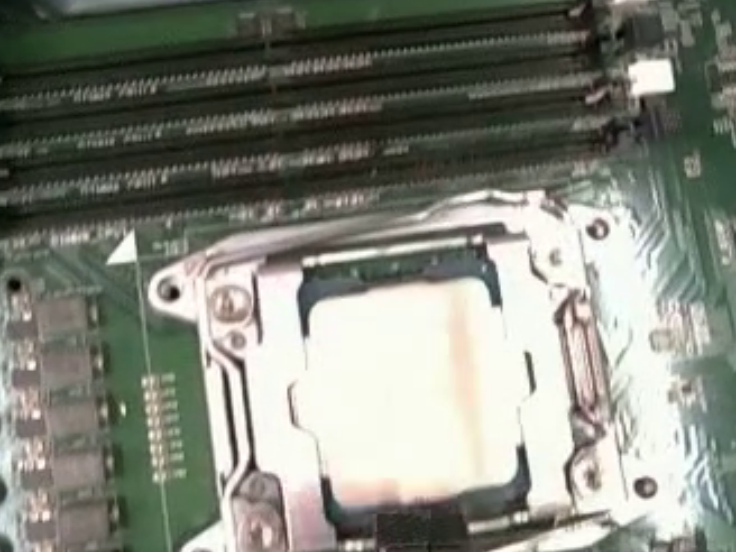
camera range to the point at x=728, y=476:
197 millimetres
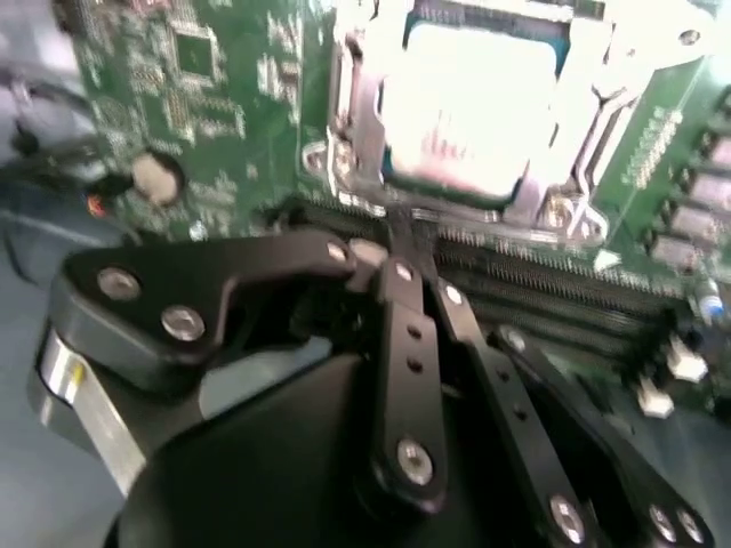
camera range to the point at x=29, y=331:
169 millimetres
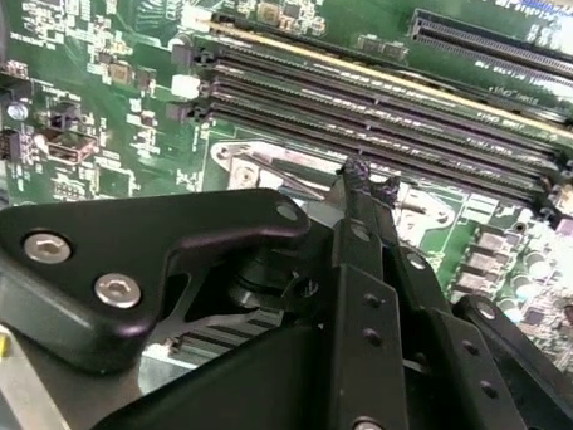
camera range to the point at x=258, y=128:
195 millimetres
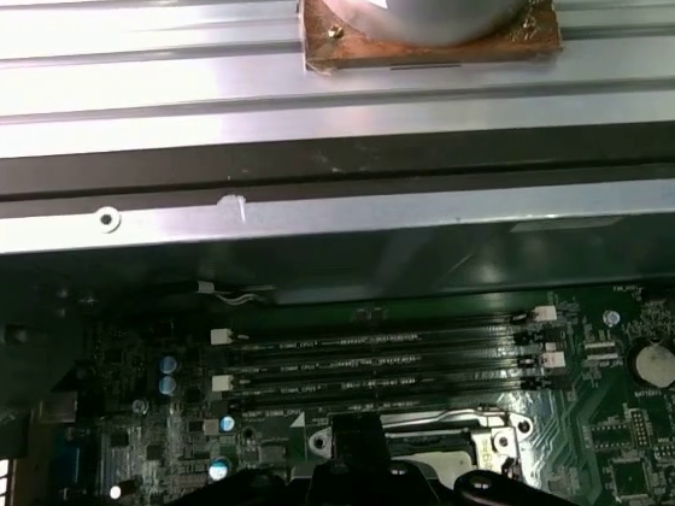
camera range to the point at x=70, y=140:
273 millimetres
